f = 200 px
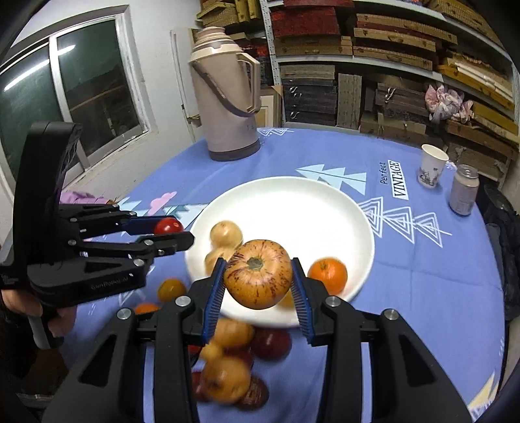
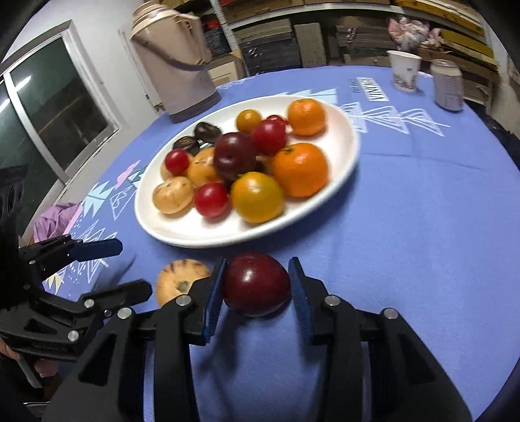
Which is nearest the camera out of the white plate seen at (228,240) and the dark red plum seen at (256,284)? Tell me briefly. That would be the dark red plum.
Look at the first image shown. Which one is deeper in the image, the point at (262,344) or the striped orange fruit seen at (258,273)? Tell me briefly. The more distant is the point at (262,344).
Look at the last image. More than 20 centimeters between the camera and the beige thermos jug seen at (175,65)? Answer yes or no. yes
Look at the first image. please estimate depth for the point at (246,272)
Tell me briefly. It's 10.0 centimeters away.
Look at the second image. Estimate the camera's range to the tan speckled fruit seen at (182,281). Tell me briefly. 11.8 centimeters from the camera.
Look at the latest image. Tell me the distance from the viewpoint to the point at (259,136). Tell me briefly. Around 15.8 centimeters.
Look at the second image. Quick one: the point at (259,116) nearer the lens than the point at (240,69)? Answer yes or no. yes
